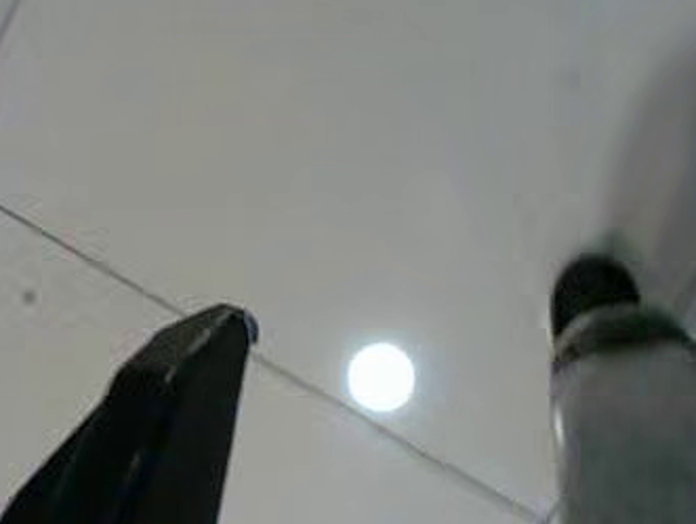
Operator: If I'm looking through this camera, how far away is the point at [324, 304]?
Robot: Around 26.9 inches.
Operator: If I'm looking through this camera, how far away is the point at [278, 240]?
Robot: Around 26.9 inches.
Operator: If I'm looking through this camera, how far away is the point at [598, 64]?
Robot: Around 24.1 inches.
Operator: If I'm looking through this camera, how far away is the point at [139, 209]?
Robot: Around 27.7 inches.
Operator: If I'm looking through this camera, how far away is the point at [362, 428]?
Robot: Around 27.2 inches.
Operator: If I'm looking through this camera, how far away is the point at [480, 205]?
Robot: Around 25.4 inches.
